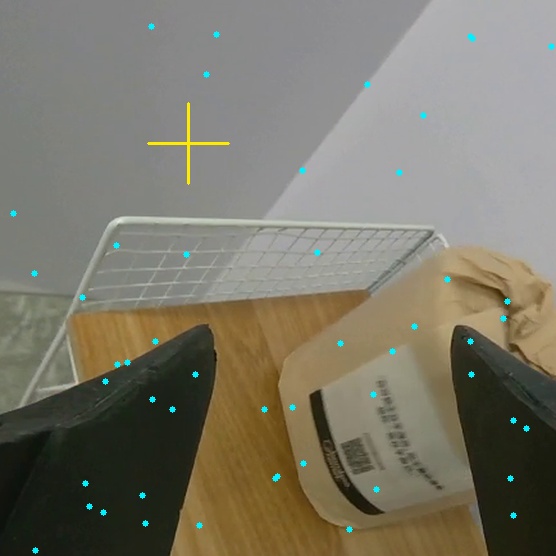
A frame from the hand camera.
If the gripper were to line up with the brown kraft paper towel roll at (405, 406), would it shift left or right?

Right.

